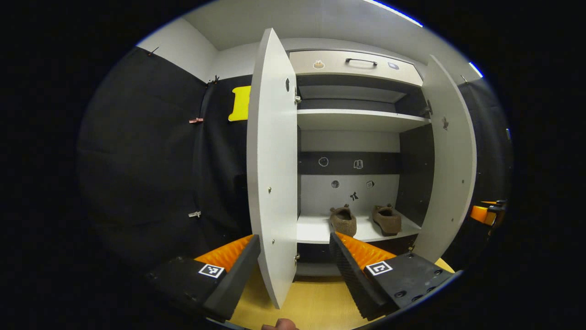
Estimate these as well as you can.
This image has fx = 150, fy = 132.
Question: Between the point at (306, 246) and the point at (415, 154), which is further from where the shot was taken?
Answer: point at (306, 246)

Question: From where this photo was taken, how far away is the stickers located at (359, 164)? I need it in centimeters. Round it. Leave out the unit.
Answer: 63

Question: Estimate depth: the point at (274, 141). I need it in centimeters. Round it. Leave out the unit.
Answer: 21

